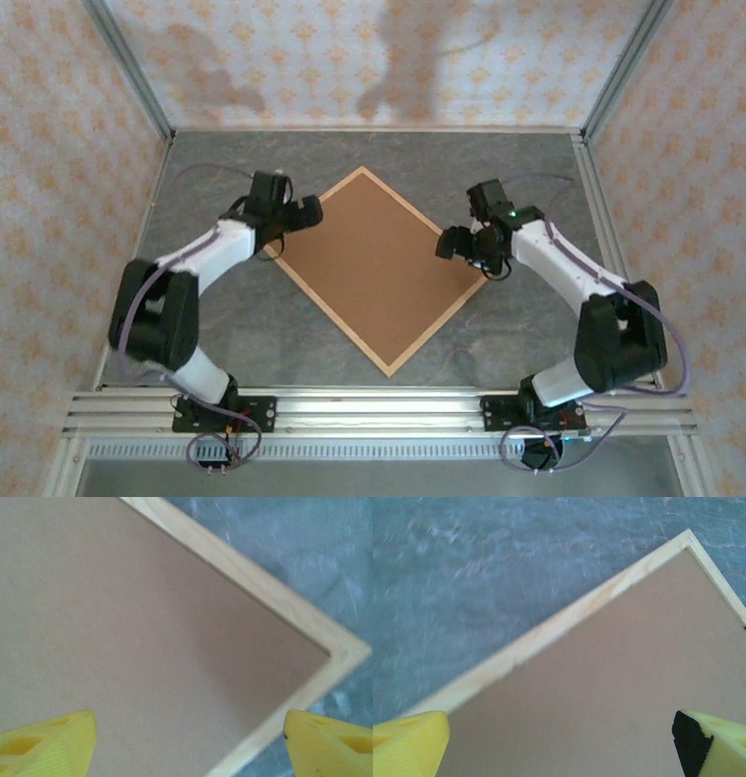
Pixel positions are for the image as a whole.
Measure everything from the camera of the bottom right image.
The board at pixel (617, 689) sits 12.0 cm from the gripper's fingertips.
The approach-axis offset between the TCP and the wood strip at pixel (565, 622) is 11.7 cm.
